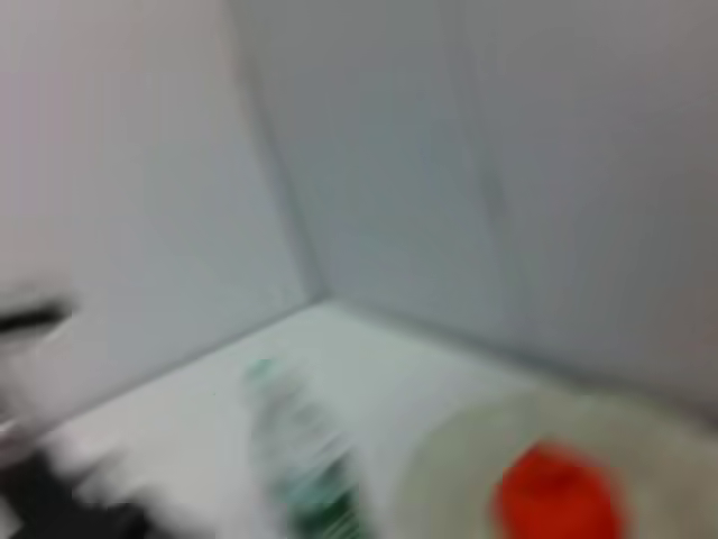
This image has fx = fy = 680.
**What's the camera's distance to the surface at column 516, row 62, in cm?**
I'd say 53.8cm.

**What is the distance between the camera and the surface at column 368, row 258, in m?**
0.840m, roughly.

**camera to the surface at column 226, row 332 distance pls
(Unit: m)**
Somewhere near 0.949m.

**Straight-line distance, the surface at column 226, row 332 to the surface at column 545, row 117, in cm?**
Approximately 57.0cm.

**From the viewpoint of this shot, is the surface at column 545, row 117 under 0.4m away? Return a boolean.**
False

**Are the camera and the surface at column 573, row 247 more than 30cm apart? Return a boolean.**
True

